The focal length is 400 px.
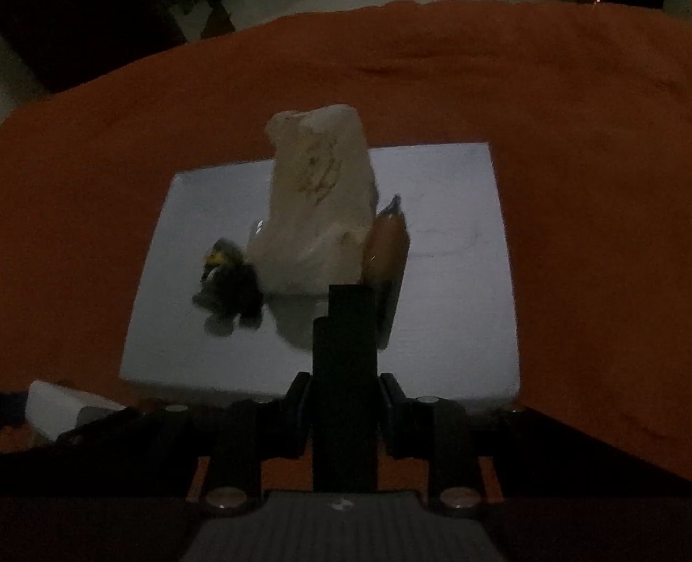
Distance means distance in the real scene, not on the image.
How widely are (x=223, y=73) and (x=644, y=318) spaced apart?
0.660 metres

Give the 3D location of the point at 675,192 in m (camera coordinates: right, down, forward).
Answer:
(0.376, -0.104, 0.326)

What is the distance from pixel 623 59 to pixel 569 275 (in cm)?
41.6

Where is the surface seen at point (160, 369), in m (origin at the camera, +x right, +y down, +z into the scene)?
(-0.171, 0.081, 0.330)

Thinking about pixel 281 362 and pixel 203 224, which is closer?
pixel 281 362

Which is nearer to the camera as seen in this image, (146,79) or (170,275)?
(170,275)

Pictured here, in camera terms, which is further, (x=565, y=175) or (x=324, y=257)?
(x=565, y=175)

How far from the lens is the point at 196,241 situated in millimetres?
385

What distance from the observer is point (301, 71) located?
525mm

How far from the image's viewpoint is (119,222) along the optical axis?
18.25 inches

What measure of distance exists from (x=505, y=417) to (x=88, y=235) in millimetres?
563

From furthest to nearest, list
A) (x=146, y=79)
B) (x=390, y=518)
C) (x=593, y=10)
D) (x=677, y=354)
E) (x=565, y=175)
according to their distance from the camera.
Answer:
(x=146, y=79), (x=593, y=10), (x=565, y=175), (x=677, y=354), (x=390, y=518)

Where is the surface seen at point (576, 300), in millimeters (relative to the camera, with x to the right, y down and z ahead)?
(203, 16, 306)

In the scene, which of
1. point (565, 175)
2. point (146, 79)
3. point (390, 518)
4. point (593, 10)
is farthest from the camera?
point (146, 79)

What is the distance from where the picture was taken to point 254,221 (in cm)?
37.9

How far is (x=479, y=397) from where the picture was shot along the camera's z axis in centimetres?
26.9

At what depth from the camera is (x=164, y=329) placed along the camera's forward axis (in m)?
0.347

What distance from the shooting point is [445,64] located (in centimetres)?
47.7

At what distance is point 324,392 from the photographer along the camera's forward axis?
0.408 ft

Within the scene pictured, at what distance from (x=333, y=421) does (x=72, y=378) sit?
1.370ft

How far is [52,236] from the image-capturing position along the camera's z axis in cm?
48.9

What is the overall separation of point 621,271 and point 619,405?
0.126 meters

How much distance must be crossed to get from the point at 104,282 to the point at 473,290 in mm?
420
